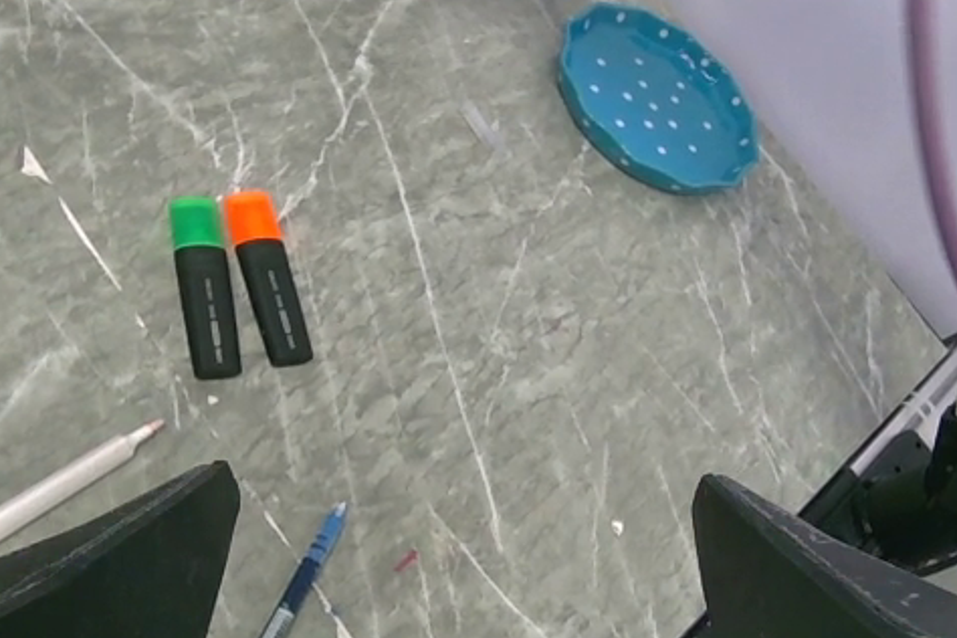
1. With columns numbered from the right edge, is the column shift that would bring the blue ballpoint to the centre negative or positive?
negative
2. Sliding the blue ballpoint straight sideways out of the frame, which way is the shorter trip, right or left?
left
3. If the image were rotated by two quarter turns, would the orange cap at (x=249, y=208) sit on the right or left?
right
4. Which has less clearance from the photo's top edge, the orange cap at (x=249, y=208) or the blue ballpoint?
the orange cap
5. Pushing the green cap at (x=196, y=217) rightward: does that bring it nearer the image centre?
yes
